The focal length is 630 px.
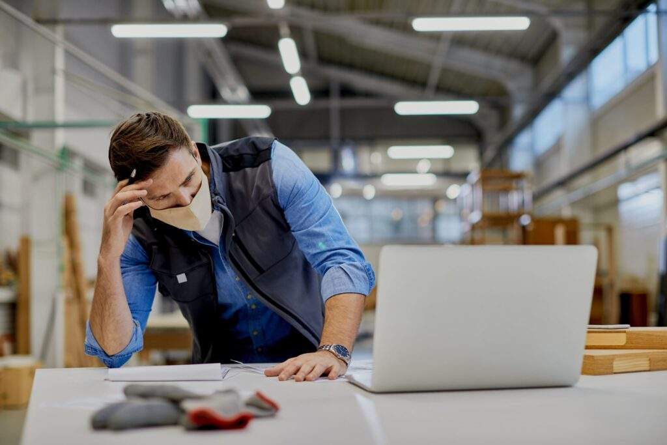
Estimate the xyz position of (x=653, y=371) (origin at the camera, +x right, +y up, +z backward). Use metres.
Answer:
(0.71, -0.33, -1.40)

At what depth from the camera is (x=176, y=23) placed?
249 inches

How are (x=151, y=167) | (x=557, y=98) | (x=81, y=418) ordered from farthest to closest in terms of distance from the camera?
(x=557, y=98), (x=151, y=167), (x=81, y=418)

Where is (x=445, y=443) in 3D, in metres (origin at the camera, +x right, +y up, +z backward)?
(0.13, -0.26, -0.76)

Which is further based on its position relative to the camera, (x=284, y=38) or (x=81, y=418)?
(x=284, y=38)

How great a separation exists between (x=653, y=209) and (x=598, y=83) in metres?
3.14

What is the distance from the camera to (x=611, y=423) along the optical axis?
0.86 meters

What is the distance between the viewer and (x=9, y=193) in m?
6.34

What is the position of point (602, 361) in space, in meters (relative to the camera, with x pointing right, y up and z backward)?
(0.56, -0.29, -1.33)

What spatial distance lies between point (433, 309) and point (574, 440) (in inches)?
12.3

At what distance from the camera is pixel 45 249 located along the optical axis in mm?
6062

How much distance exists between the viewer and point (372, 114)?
18.1 metres

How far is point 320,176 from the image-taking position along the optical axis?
1747 cm

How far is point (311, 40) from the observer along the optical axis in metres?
14.3

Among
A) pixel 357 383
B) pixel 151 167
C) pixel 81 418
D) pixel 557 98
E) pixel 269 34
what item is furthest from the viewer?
pixel 269 34

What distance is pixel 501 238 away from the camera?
10164mm

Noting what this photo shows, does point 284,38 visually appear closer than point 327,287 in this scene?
No

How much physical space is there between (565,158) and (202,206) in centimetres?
1056

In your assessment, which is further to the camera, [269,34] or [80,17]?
[269,34]

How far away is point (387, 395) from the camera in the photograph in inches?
41.3

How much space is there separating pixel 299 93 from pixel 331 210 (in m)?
8.30

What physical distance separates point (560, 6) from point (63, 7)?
24.2 feet

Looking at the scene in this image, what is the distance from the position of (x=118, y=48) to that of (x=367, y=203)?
11071mm
